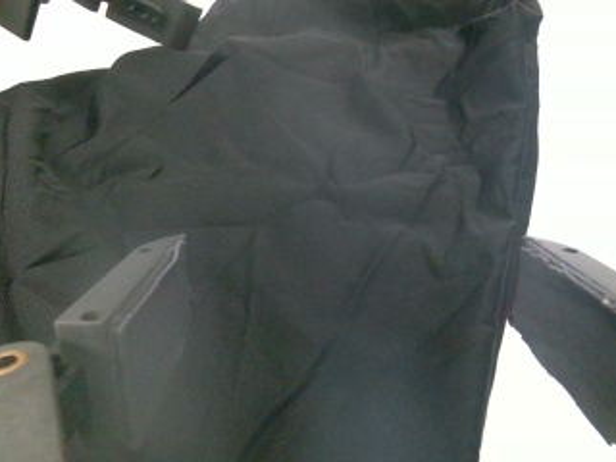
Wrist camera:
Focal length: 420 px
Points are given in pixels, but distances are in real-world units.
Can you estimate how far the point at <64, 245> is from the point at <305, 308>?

0.083m.

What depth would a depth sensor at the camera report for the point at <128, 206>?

0.161m.

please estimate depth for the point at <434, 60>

0.212m.

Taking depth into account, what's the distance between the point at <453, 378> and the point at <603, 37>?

0.222m.

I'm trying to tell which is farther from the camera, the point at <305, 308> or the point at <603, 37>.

The point at <603, 37>.

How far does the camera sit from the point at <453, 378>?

0.126m.

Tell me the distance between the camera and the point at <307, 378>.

0.129m.

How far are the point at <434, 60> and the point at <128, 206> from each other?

0.163m.

